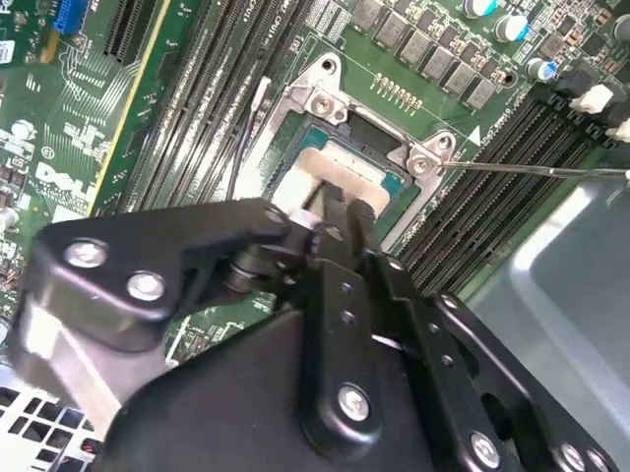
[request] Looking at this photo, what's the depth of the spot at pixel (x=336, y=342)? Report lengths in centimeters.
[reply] 7.5 cm
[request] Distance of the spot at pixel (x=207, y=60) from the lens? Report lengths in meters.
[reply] 0.144 m
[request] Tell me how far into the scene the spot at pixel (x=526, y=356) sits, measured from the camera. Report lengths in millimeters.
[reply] 157 mm
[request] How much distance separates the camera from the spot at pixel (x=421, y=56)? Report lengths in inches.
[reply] 5.7 in
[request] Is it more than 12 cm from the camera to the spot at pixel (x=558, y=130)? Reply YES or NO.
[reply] YES
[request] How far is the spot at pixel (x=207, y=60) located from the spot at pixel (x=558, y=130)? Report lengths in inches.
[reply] 5.6 in
